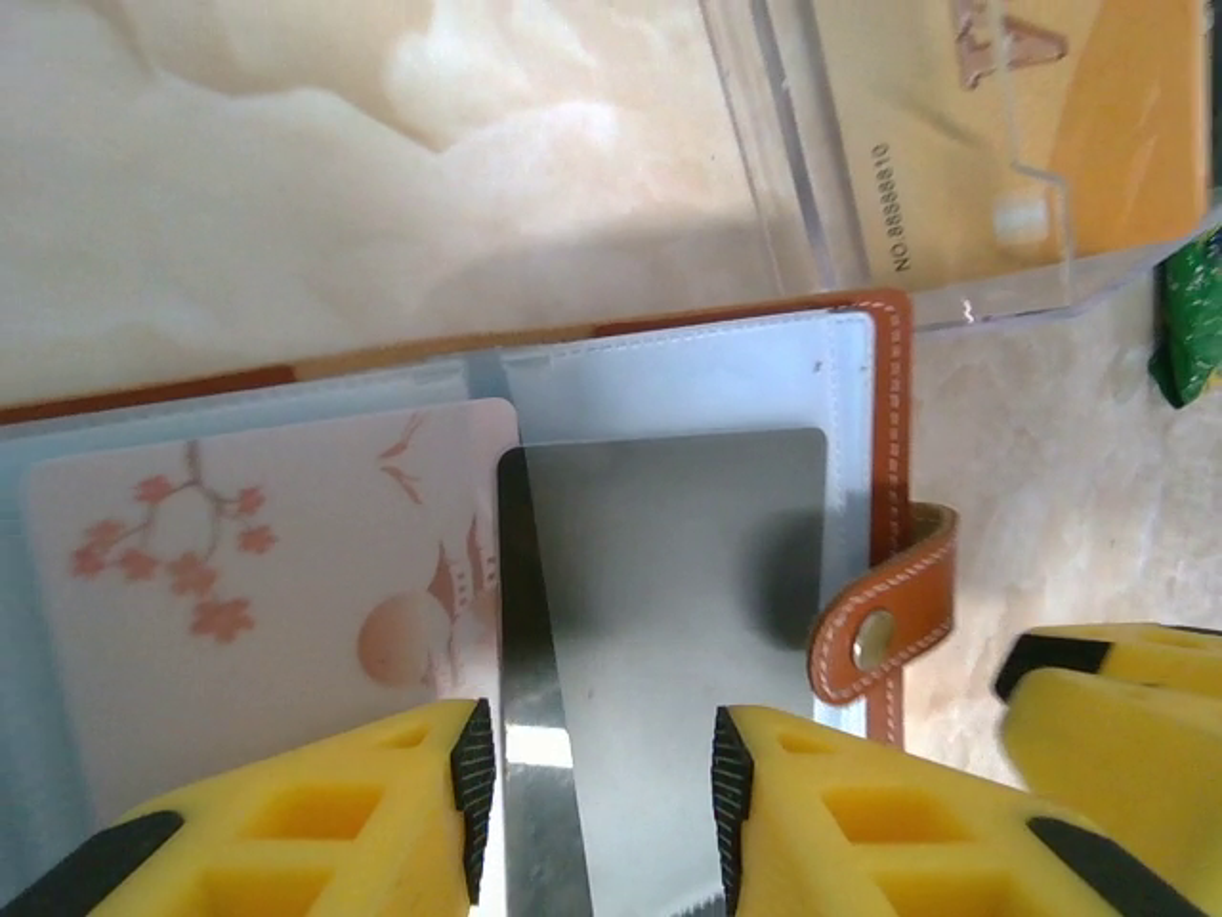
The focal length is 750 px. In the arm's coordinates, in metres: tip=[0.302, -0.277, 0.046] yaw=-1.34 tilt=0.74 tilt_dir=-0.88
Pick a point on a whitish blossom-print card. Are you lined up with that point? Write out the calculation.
Whitish blossom-print card: at (251, 595)
Going straight down, the gripper lands at: (536, 696)
Error right in the image: about -0.035 m
Error up in the image: about 0.021 m
Image right, in the arm's axes = (cos(yaw), sin(yaw)) = (cos(-1.34), sin(-1.34)) = (0.229, -0.973)
Image up, in the arm's axes = (-sin(yaw), cos(yaw)) = (0.973, 0.229)
Move = error right * image right + error up * image up = -0.035 * (0.229, -0.973) + 0.021 * (0.973, 0.229) = (0.012, 0.039) m
Goal = tip + move = (0.302, -0.277) + (0.012, 0.039) = (0.314, -0.238) m
Distance to move = sqrt(0.012^2 + 0.039^2) = 0.041 m
Lined up (within 0.02 m)? 0.041 >= 0.02, so no
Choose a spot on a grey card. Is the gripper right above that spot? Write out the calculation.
Grey card: at (669, 575)
Going straight down, the gripper lands at: (536, 696)
Error right in the image: about 0.021 m
Error up in the image: about 0.015 m
Image right, in the arm's axes = (cos(yaw), sin(yaw)) = (cos(-1.34), sin(-1.34)) = (0.229, -0.973)
Image up, in the arm's axes = (-sin(yaw), cos(yaw)) = (0.973, 0.229)
Move = error right * image right + error up * image up = 0.021 * (0.229, -0.973) + 0.015 * (0.973, 0.229) = (0.019, -0.017) m
Goal = tip + move = (0.302, -0.277) + (0.019, -0.017) = (0.321, -0.294) m
Distance to move = sqrt(0.019^2 + (-0.017)^2) = 0.025 m
Lined up (within 0.02 m)? 0.025 >= 0.02, so no
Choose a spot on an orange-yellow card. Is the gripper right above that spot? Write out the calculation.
Orange-yellow card: at (1127, 115)
Going straight down, the gripper lands at: (536, 696)
Error right in the image: about 0.090 m
Error up in the image: about 0.087 m
Image right, in the arm's axes = (cos(yaw), sin(yaw)) = (cos(-1.34), sin(-1.34)) = (0.229, -0.973)
Image up, in the arm's axes = (-sin(yaw), cos(yaw)) = (0.973, 0.229)
Move = error right * image right + error up * image up = 0.090 * (0.229, -0.973) + 0.087 * (0.973, 0.229) = (0.105, -0.068) m
Goal = tip + move = (0.302, -0.277) + (0.105, -0.068) = (0.407, -0.345) m
Distance to move = sqrt(0.105^2 + (-0.068)^2) = 0.125 m
Lined up (within 0.02 m)? 0.125 >= 0.02, so no
